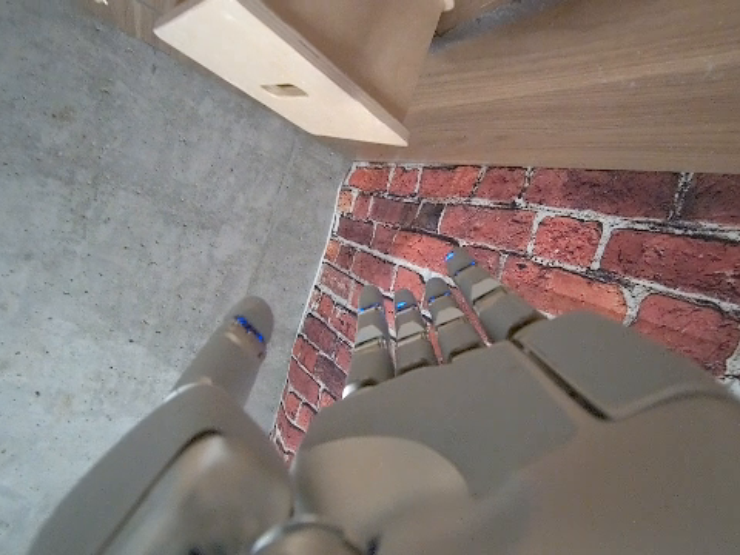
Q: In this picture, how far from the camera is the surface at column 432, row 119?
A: Roughly 20.0 inches.
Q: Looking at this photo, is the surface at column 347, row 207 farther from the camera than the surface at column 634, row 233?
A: Yep.
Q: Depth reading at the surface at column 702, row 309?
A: Roughly 13.0 inches.
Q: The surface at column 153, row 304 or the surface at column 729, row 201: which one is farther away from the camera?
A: The surface at column 153, row 304.
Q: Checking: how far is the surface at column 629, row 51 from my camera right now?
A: Roughly 9.8 inches.
